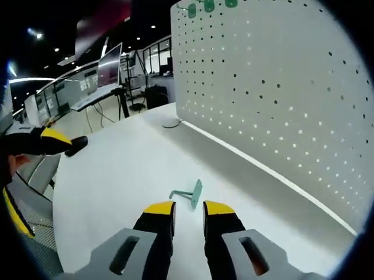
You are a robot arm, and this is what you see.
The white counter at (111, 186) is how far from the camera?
0.182 m
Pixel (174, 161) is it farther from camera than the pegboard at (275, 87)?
Yes
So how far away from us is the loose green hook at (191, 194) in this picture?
0.169 m
